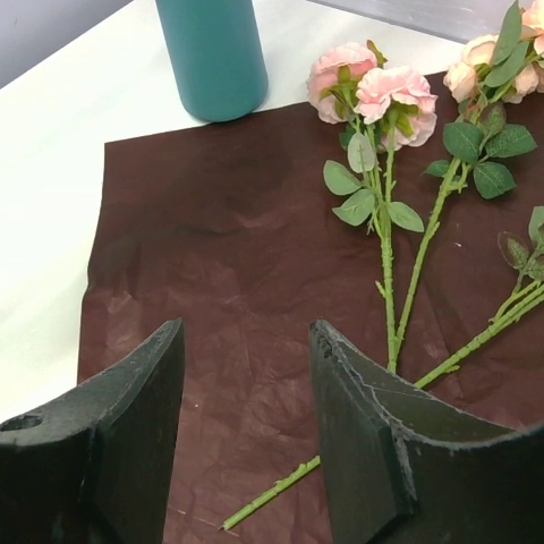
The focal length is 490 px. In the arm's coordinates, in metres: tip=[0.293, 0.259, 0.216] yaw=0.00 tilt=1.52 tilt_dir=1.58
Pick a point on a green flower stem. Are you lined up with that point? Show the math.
Green flower stem: pixel (283, 484)
Where the gripper would land, going straight down: (303, 485)
Gap right in the image ≈ -0.012 m
Gap up in the image ≈ 0.001 m
Image right, in the arm's axes = (cos(yaw), sin(yaw)) = (cos(0.00), sin(0.00)) = (1.000, 0.000)
Image up, in the arm's axes = (-sin(yaw), cos(yaw)) = (0.000, 1.000)
Move = gap right × image right + gap up × image up = -0.012 × (1.000, 0.000) + 0.001 × (0.000, 1.000) = (-0.012, 0.001) m
Target = tip + move = (0.293, 0.259) + (-0.012, 0.001) = (0.281, 0.260) m
Length of the move = √((-0.012)² + 0.001²) = 0.012 m
Lined up (within 0.02 m)? 0.012 < 0.02, so yes
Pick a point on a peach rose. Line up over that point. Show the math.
Peach rose: pixel (391, 85)
Where the gripper would land, going straight down: (303, 485)
Gap right in the image ≈ 0.105 m
Gap up in the image ≈ 0.314 m
Image right, in the arm's axes = (cos(yaw), sin(yaw)) = (cos(0.00), sin(0.00)) = (1.000, 0.000)
Image up, in the arm's axes = (-sin(yaw), cos(yaw)) = (0.000, 1.000)
Move = gap right × image right + gap up × image up = 0.105 × (1.000, 0.000) + 0.314 × (0.000, 1.000) = (0.105, 0.314) m
Target = tip + move = (0.293, 0.259) + (0.105, 0.314) = (0.398, 0.573) m
Length of the move = √(0.105² + 0.314²) = 0.331 m
Already lined up (within 0.02 m)? 0.331 ≥ 0.02, so no
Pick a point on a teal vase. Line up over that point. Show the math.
Teal vase: pixel (211, 33)
Where the gripper would land, going straight down: (303, 485)
Gap right in the image ≈ -0.051 m
Gap up in the image ≈ 0.372 m
Image right, in the arm's axes = (cos(yaw), sin(yaw)) = (cos(0.00), sin(0.00)) = (1.000, 0.000)
Image up, in the arm's axes = (-sin(yaw), cos(yaw)) = (0.000, 1.000)
Move = gap right × image right + gap up × image up = -0.051 × (1.000, 0.000) + 0.372 × (0.000, 1.000) = (-0.051, 0.372) m
Target = tip + move = (0.293, 0.259) + (-0.051, 0.372) = (0.242, 0.631) m
Length of the move = √((-0.051)² + 0.372²) = 0.375 m
Already lined up (within 0.02 m)? 0.375 ≥ 0.02, so no
